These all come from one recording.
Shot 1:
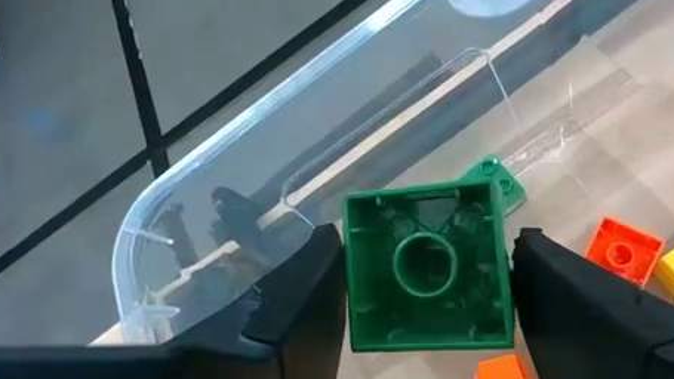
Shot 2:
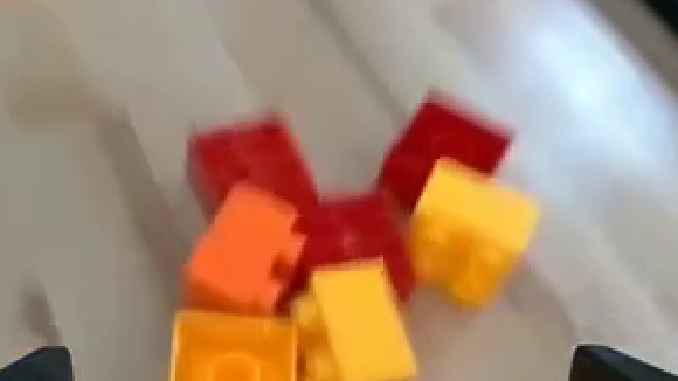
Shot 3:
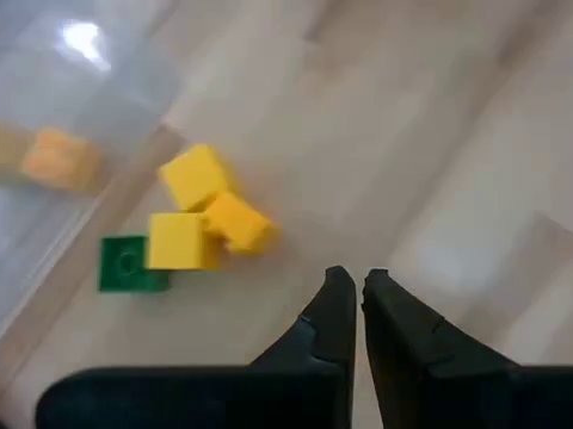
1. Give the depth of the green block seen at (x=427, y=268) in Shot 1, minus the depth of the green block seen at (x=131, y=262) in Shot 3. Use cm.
-12.6
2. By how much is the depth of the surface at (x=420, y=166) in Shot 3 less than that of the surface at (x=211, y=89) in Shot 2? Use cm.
5.2
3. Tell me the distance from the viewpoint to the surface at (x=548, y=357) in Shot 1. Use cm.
8.4
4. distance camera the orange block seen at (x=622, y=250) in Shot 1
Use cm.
23.5
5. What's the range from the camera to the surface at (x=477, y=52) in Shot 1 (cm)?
23.8
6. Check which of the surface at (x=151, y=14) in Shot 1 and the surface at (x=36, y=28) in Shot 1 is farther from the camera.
surface at (x=36, y=28) in Shot 1
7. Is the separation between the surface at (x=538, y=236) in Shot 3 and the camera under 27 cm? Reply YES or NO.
YES
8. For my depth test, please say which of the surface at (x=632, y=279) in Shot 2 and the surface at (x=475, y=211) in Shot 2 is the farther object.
surface at (x=632, y=279) in Shot 2
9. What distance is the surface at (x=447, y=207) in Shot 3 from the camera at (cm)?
21.3
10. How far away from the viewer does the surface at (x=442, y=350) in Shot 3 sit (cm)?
6.0
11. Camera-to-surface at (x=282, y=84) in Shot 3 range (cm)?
24.6
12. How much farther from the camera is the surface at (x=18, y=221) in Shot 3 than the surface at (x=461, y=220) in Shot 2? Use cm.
5.4
